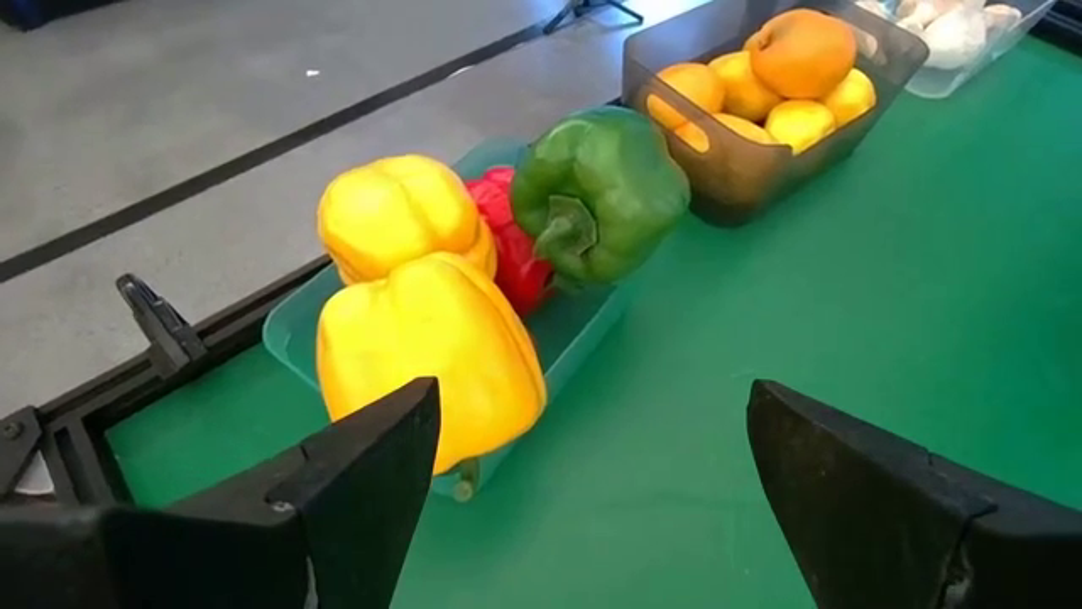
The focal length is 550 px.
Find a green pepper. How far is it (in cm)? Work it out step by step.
Location: (599, 188)
Edges: (534, 242), (665, 144)
Size in the image = sqrt((665 - 534)**2 + (242 - 144)**2) = 164 px
True size ~ 7.3 cm
Distance = focal length * true size / size in the image = 550 * 7.3 / 164 = 24.5 cm
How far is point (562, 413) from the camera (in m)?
0.311
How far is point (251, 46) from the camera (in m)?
1.929
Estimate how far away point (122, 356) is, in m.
1.269
